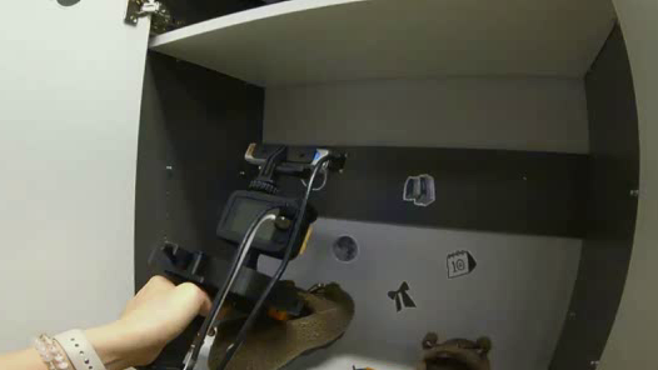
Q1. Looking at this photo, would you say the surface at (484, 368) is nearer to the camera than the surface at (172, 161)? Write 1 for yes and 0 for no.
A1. 1

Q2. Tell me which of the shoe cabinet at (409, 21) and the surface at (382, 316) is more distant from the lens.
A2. I think the surface at (382, 316).

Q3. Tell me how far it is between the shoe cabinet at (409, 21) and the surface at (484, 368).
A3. I'd say 15.9 inches.

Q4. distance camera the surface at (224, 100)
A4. 22.3 inches from the camera.

